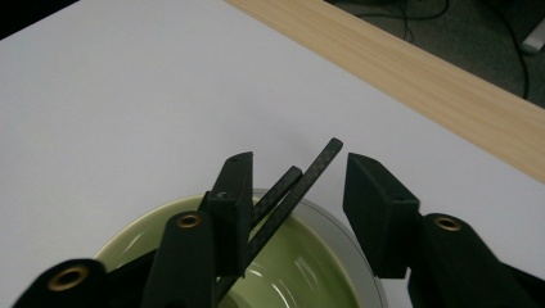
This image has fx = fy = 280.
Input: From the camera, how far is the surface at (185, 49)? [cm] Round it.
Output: Somewhere near 28 cm.
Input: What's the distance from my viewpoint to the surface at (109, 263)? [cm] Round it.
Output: The depth is 12 cm.
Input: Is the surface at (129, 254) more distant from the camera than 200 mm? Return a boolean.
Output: false
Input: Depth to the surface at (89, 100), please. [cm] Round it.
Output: 26 cm from the camera.
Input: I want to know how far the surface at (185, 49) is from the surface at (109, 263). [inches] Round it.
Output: Just about 9 in.
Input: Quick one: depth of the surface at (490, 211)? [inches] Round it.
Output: About 8 in from the camera.
